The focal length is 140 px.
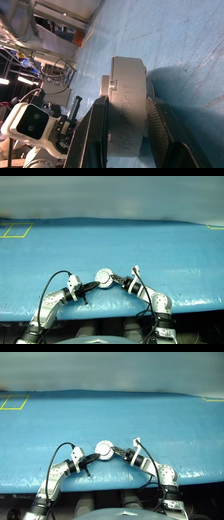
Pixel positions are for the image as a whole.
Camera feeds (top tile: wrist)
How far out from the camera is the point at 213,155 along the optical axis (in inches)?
3.06

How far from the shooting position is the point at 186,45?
0.120 metres

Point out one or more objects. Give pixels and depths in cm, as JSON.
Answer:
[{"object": "motor housing", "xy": [127, 115], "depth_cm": 9.0}]

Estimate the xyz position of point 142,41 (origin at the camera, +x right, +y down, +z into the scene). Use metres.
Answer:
(0.046, -0.061, 0.199)

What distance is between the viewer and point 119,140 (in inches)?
3.58

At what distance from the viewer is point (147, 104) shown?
88mm

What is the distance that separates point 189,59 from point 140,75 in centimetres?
4.7

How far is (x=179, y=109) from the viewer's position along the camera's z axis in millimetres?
106

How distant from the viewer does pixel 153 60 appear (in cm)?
16.0

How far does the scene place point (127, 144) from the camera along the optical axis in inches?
3.62

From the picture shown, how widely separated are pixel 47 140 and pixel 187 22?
0.793 feet

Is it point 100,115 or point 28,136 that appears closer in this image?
point 100,115

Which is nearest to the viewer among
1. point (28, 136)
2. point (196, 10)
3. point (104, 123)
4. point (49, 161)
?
point (104, 123)

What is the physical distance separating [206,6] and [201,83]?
67mm

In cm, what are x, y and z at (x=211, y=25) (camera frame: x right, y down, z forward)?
(7.6, -4.5, 10.4)

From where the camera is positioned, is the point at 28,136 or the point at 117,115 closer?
the point at 117,115

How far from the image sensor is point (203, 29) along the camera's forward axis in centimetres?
10.9

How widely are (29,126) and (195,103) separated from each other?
20.5cm
